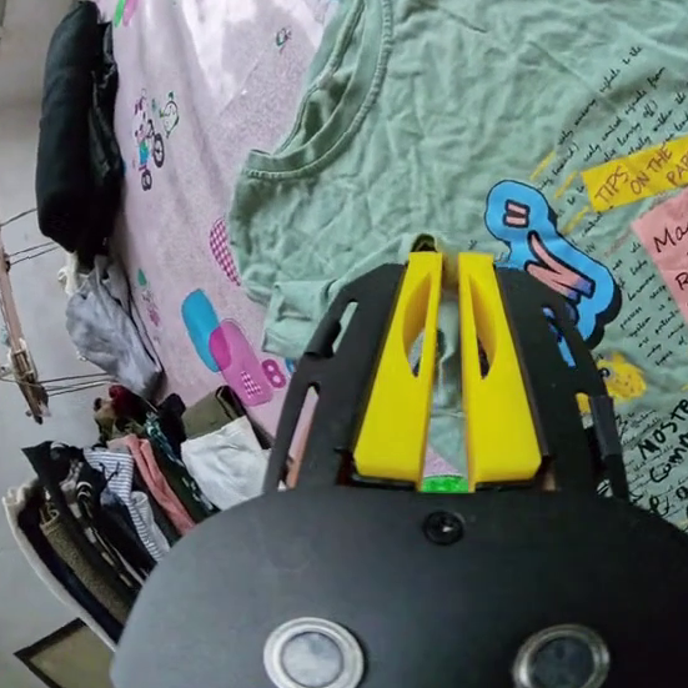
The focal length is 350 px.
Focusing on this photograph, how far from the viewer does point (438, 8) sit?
0.204m

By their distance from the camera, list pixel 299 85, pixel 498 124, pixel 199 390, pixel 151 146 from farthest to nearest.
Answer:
pixel 199 390 > pixel 151 146 > pixel 299 85 > pixel 498 124

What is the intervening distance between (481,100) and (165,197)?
0.636m

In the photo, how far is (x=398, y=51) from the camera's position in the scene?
0.244m

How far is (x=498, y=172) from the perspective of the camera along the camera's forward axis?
0.801 feet

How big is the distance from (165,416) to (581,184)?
42.04 inches

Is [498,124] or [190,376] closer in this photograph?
[498,124]

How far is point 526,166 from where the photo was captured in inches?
8.96

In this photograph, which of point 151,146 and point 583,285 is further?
point 151,146

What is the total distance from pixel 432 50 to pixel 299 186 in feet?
0.678

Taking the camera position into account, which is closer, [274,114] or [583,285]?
[583,285]

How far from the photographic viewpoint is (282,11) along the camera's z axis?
316 millimetres

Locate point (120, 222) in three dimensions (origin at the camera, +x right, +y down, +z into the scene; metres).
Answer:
(-0.641, -0.289, 0.861)

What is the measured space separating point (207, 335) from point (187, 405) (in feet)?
1.117

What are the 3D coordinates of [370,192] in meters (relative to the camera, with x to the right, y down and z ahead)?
(0.022, -0.149, 0.330)

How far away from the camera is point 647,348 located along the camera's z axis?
0.221m

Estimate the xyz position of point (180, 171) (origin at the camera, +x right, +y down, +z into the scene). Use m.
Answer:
(-0.316, -0.291, 0.571)

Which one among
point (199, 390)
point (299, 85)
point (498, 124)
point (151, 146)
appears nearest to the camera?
point (498, 124)

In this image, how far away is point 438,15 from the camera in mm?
208

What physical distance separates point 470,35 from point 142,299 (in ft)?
3.122

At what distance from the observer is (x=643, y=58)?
0.129 m

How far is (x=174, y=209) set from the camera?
2.049 ft

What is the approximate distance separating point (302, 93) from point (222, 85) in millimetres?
204
